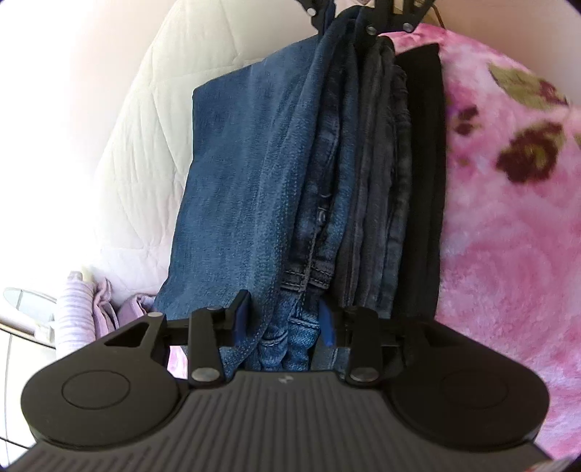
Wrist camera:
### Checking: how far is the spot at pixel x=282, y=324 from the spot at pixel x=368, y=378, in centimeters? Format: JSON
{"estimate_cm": 7.1}

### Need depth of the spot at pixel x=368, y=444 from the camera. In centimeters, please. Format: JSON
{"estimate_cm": 4.0}

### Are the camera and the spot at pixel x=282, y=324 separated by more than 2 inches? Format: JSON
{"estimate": true}

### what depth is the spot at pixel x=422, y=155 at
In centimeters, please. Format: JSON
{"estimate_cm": 16.7}

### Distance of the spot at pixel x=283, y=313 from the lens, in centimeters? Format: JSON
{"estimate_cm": 12.7}

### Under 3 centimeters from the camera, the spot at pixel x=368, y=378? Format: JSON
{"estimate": false}

